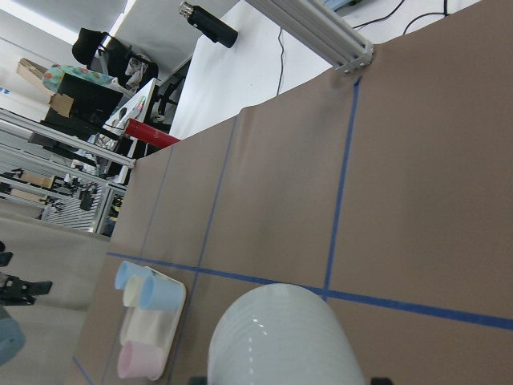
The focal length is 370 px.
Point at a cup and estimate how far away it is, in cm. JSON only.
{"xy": [141, 360], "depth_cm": 78.7}
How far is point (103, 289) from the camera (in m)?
1.37
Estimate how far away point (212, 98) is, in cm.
140.8
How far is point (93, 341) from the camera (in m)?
1.27
